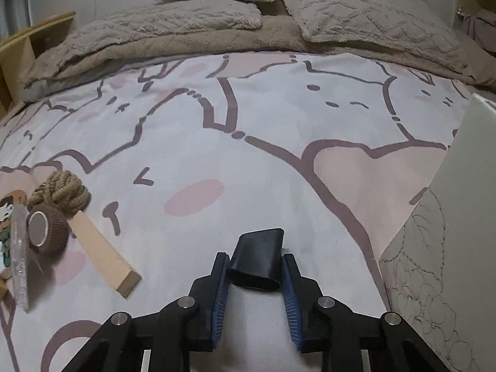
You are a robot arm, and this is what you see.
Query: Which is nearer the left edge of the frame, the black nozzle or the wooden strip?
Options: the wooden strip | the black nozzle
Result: the wooden strip
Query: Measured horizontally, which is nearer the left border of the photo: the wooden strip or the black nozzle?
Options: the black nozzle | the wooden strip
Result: the wooden strip
